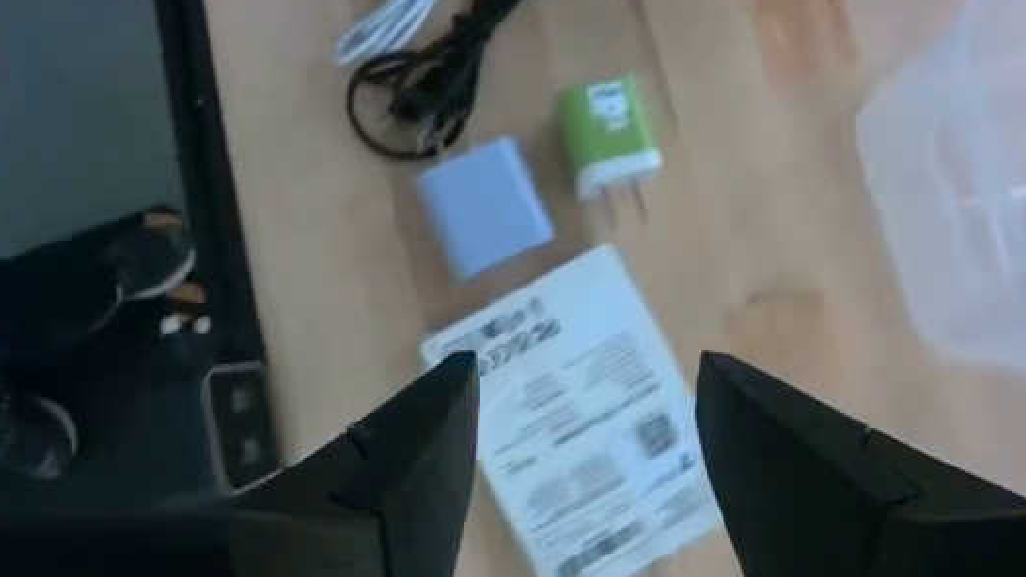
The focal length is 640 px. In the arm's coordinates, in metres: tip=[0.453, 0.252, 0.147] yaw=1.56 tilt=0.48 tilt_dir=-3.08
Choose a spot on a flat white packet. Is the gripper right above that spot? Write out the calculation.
Flat white packet: at (572, 415)
Going straight down, the gripper lands at: (580, 372)
Error right in the picture ≈ -0.003 m
Error up in the picture ≈ -0.015 m
Picture right, in the arm's axes = (cos(yaw), sin(yaw)) = (cos(1.56), sin(1.56)) = (0.011, 1.000)
Picture up, in the arm's axes = (-sin(yaw), cos(yaw)) = (-1.000, 0.011)
Move = error right * picture right + error up * picture up = -0.003 * (0.011, 1.000) + (-0.015) * (-1.000, 0.011) = (0.015, -0.003) m
Goal = tip + move = (0.453, 0.252) + (0.015, -0.003) = (0.468, 0.249) m
Distance to move = sqrt(0.015^2 + (-0.003)^2) = 0.015 m
Lined up (within 0.02 m)? 0.015 < 0.02, so yes
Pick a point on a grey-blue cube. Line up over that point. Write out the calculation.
Grey-blue cube: at (484, 202)
Going straight down, the gripper lands at: (580, 372)
Error right in the picture ≈ -0.035 m
Error up in the picture ≈ 0.062 m
Picture right, in the arm's axes = (cos(yaw), sin(yaw)) = (cos(1.56), sin(1.56)) = (0.011, 1.000)
Picture up, in the arm's axes = (-sin(yaw), cos(yaw)) = (-1.000, 0.011)
Move = error right * picture right + error up * picture up = -0.035 * (0.011, 1.000) + 0.062 * (-1.000, 0.011) = (-0.062, -0.034) m
Goal = tip + move = (0.453, 0.252) + (-0.062, -0.034) = (0.391, 0.218) m
Distance to move = sqrt((-0.062)^2 + (-0.034)^2) = 0.071 m
Lined up to begin with (within 0.02 m)? 0.071 >= 0.02, so no
